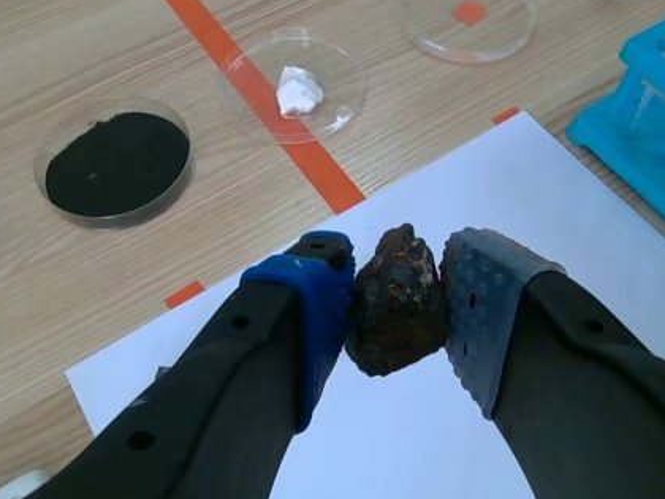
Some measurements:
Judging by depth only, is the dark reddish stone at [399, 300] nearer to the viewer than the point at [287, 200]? yes
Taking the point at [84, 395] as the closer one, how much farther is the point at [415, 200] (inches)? around 2.1 inches
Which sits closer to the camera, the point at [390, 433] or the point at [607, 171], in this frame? the point at [390, 433]
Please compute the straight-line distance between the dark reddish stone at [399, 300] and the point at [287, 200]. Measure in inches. around 8.9 inches
